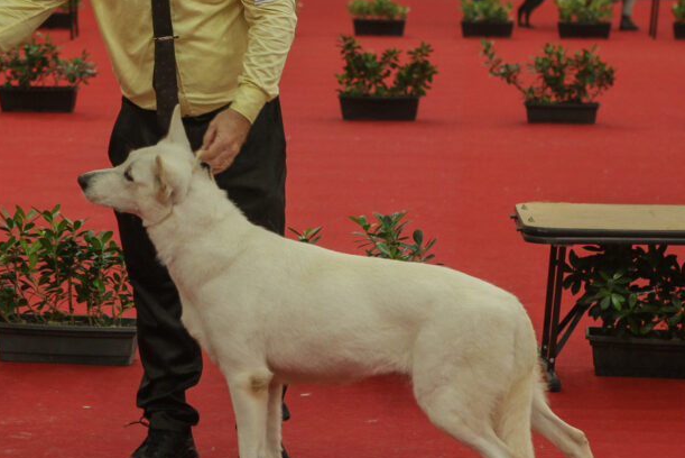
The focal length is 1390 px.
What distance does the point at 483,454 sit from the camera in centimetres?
349

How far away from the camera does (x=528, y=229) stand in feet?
15.7

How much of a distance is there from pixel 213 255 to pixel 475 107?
8.50 metres

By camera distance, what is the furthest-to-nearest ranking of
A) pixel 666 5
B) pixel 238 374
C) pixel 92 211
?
pixel 666 5 > pixel 92 211 > pixel 238 374

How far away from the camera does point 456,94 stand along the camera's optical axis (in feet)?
41.5

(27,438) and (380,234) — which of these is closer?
(27,438)

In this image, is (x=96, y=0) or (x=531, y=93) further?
(x=531, y=93)

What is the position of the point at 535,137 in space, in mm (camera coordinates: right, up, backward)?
(1458, 691, -10446)

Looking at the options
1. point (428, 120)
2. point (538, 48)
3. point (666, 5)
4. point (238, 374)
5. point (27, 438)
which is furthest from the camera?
point (666, 5)

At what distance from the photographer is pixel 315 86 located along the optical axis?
13026mm

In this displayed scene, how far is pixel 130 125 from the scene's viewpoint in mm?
3983

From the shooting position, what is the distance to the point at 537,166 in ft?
30.4

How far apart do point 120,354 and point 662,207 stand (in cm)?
211

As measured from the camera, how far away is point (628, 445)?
4362 millimetres

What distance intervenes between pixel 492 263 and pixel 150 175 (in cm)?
337

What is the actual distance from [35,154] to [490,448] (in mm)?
6469

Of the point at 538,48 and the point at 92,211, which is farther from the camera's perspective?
the point at 538,48

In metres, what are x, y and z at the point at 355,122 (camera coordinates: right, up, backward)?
(0.11, 0.84, -10.99)

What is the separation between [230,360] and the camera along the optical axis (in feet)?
11.8

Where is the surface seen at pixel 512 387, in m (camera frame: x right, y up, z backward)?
(0.43, -0.40, -3.50)

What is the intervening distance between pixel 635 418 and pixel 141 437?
5.33ft

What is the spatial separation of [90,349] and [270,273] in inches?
69.7

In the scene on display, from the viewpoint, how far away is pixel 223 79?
3.88 meters
